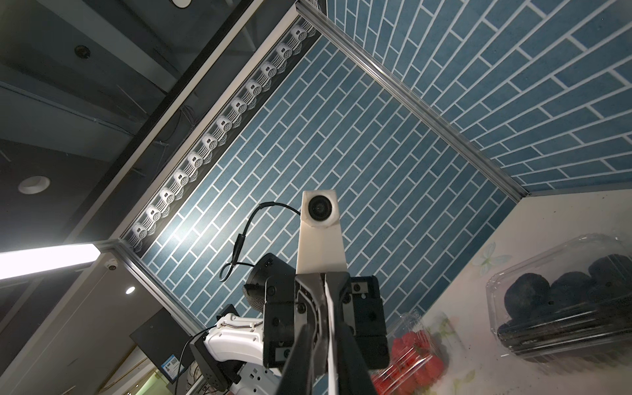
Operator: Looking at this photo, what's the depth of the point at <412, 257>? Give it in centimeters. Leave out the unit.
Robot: 73.8
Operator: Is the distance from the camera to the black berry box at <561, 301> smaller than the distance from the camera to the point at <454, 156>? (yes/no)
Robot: Yes
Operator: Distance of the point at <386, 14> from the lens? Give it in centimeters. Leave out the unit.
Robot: 57.6
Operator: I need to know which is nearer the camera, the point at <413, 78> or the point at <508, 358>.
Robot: point at <508, 358>
